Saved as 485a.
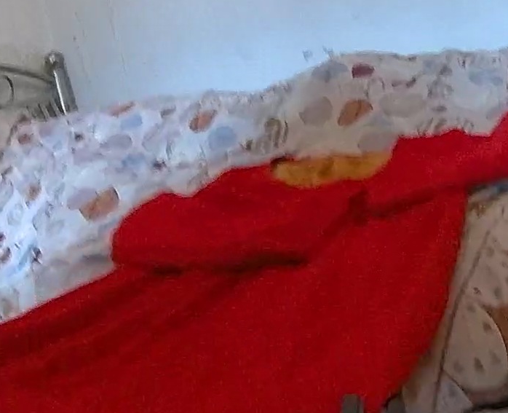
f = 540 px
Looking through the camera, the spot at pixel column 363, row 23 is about six feet away.
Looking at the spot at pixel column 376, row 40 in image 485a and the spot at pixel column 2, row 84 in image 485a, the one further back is the spot at pixel column 2, row 84 in image 485a.
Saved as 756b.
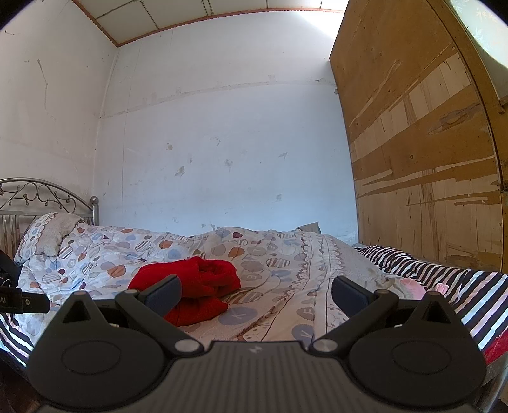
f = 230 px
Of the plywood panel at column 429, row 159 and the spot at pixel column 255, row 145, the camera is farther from the spot at pixel column 255, row 145.
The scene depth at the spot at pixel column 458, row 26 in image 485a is five feet.
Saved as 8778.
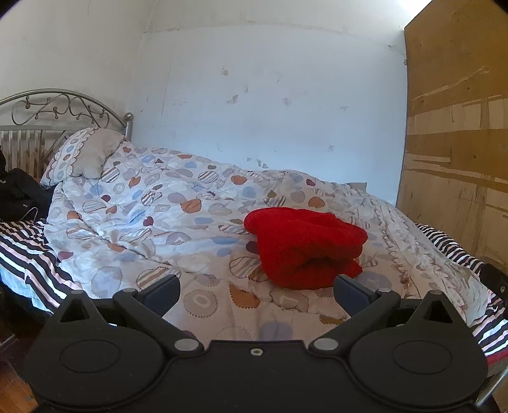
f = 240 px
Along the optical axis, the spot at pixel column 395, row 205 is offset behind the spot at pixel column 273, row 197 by three feet.
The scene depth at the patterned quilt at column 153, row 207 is two feet.
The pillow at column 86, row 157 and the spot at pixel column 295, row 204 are three feet apart.
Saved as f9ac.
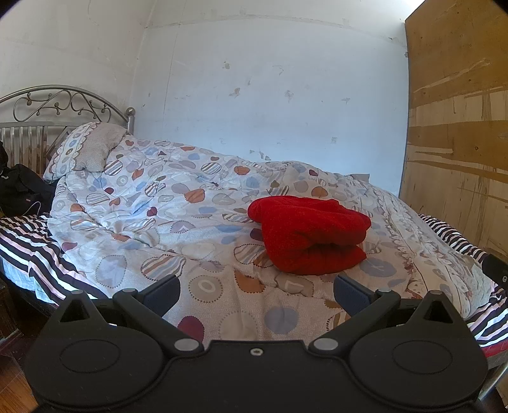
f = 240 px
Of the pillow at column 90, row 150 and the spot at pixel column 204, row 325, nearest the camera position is the spot at pixel column 204, row 325.
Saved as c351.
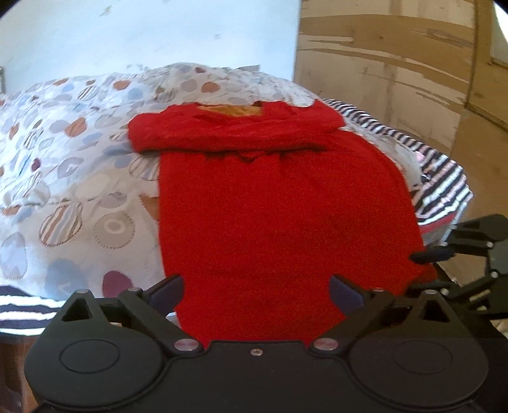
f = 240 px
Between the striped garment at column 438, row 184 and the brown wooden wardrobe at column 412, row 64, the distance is two feet.
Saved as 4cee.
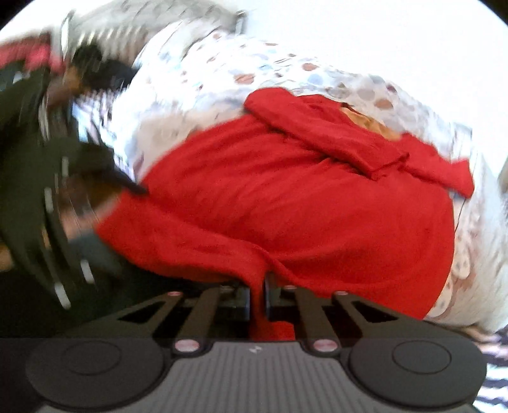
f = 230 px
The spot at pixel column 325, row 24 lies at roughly four feet from the camera.
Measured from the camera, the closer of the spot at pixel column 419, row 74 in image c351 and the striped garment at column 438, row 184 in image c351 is the striped garment at column 438, row 184 in image c351.
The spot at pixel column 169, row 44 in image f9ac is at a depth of five feet.
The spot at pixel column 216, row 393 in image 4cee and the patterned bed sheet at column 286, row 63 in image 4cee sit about three feet from each other.
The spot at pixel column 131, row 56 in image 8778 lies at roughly five feet from the camera.
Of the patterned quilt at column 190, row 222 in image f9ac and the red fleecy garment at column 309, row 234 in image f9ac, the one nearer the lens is the red fleecy garment.
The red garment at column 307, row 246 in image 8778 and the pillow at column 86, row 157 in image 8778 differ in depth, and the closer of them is the red garment.
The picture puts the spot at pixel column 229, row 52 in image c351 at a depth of four feet.
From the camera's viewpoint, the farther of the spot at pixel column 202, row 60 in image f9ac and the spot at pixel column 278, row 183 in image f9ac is the spot at pixel column 202, row 60 in image f9ac.
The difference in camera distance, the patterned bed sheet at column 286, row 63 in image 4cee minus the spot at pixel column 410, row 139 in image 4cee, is one foot.
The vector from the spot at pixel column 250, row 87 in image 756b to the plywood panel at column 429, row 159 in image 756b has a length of five feet.
